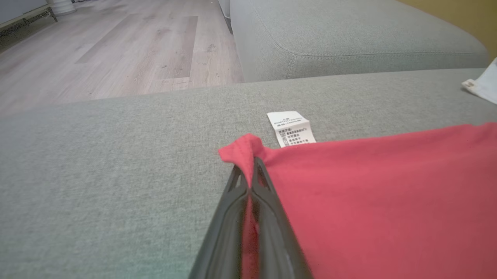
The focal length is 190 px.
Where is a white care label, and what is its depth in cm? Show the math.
Pixel: (291, 128)
Edge pixels: (274, 130), (310, 124)
Size in pixels = √((310 - 274)² + (130 - 124)²) = 36 px
True size ≈ 3.0 cm
Depth = focal length × true size / size in pixels = 190 × 3.0 / 36 = 15.8 cm
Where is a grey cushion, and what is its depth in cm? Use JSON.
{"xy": [97, 166], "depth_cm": 13.3}
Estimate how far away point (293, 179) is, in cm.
11.6
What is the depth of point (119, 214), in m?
0.108
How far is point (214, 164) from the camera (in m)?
0.131
